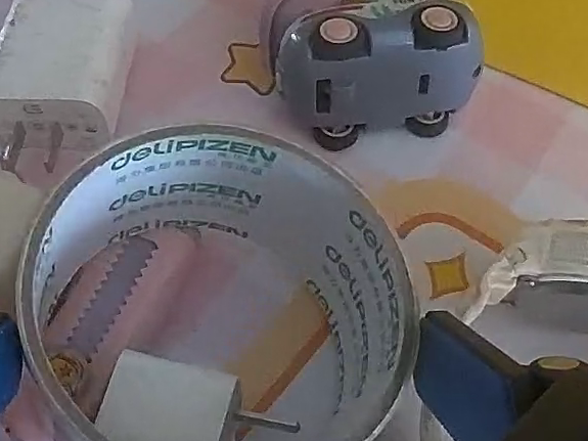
Point to a grey toy car. (Use N/A if it's out of view.)
<373, 67>
